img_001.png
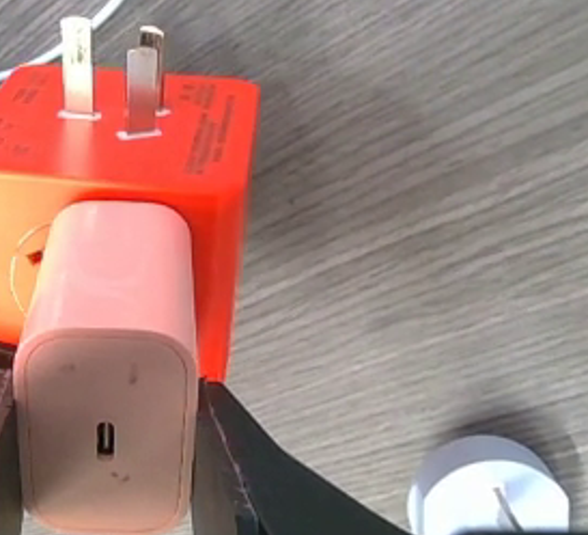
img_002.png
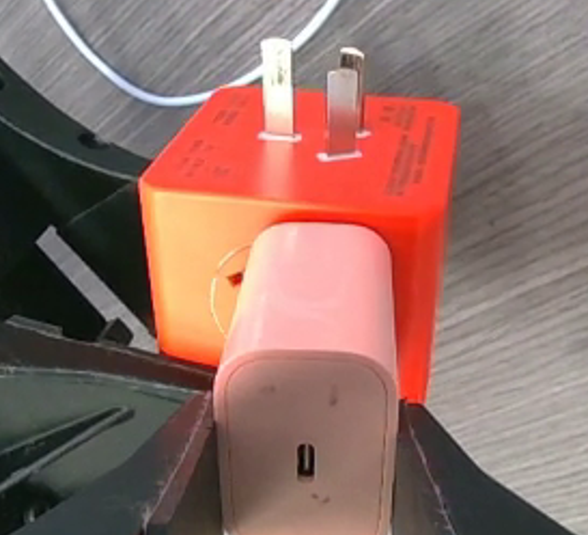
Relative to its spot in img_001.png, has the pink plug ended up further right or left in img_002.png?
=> right
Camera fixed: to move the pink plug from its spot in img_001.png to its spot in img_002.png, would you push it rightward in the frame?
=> yes
